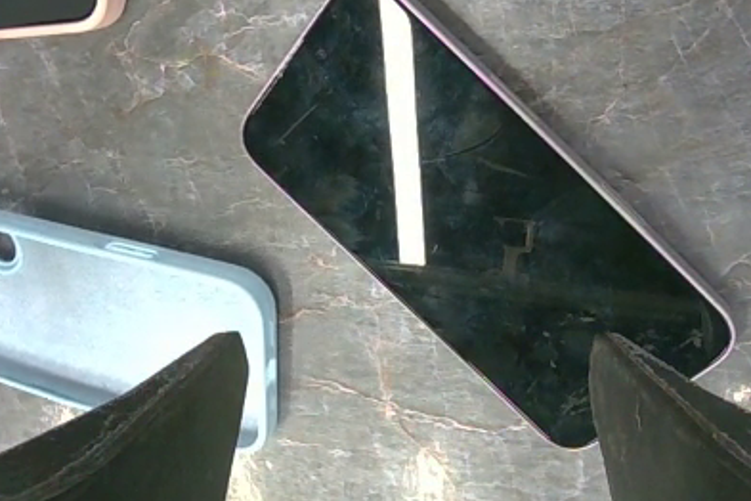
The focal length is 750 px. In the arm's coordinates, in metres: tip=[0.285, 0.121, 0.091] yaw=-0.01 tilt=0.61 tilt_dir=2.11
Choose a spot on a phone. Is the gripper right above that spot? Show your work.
Phone: pixel (381, 125)
Spot straight below the gripper: (505, 235)
Error right in the image: about -0.035 m
Error up in the image: about 0.030 m
Image right, in the arm's axes = (cos(yaw), sin(yaw)) = (cos(-0.01), sin(-0.01)) = (1.000, -0.010)
Image up, in the arm's axes = (-sin(yaw), cos(yaw)) = (0.010, 1.000)
Move = error right * image right + error up * image up = -0.035 * (1.000, -0.010) + 0.030 * (0.010, 1.000) = (-0.035, 0.030) m
Goal = tip + move = (0.285, 0.121) + (-0.035, 0.030) = (0.250, 0.151) m
Length of the move = sqrt((-0.035)^2 + 0.030^2) = 0.046 m
Lined up (within 0.02 m)? 0.046 >= 0.02, so no
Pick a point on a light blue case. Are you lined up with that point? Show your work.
Light blue case: pixel (67, 312)
Spot straight below the gripper: (505, 235)
Error right in the image: about -0.178 m
Error up in the image: about -0.056 m
Image right, in the arm's axes = (cos(yaw), sin(yaw)) = (cos(-0.01), sin(-0.01)) = (1.000, -0.010)
Image up, in the arm's axes = (-sin(yaw), cos(yaw)) = (0.010, 1.000)
Move = error right * image right + error up * image up = -0.178 * (1.000, -0.010) + (-0.056) * (0.010, 1.000) = (-0.179, -0.054) m
Goal = tip + move = (0.285, 0.121) + (-0.179, -0.054) = (0.106, 0.067) m
Length of the move = sqrt((-0.179)^2 + (-0.054)^2) = 0.187 m
Lined up (within 0.02 m)? 0.187 >= 0.02, so no
